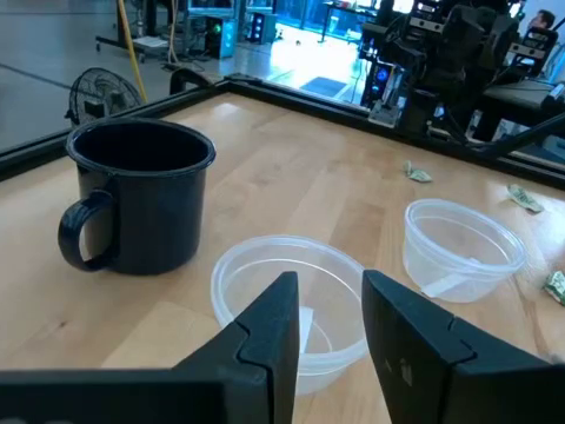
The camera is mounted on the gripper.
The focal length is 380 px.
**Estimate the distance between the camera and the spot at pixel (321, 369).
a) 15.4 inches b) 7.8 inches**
b) 7.8 inches

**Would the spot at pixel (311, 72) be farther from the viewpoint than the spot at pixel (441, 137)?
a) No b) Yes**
b) Yes

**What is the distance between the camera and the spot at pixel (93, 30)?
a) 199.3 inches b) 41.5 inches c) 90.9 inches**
a) 199.3 inches

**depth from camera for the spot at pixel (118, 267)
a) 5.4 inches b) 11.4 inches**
b) 11.4 inches

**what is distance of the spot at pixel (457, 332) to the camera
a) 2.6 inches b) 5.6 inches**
a) 2.6 inches

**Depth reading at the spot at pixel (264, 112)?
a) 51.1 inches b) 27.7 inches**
b) 27.7 inches

